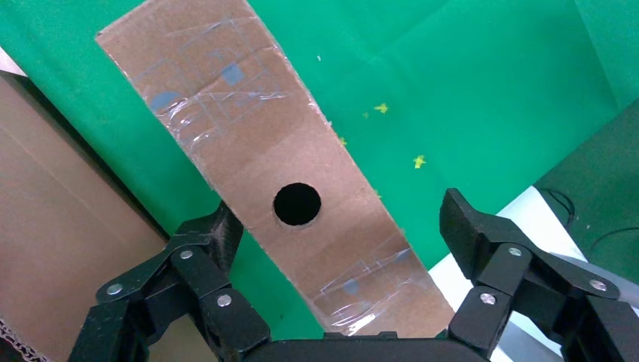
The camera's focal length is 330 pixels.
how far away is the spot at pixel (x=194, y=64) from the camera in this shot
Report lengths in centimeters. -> 11.8 cm.
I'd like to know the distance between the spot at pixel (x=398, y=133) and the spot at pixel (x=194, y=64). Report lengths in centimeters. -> 31.5 cm.
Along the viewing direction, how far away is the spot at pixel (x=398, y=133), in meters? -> 0.398 m.
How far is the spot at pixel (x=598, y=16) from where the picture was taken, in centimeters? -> 43.3 cm.
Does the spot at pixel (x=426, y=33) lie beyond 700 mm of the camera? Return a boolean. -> False
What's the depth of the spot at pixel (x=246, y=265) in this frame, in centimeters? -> 38.7 cm.
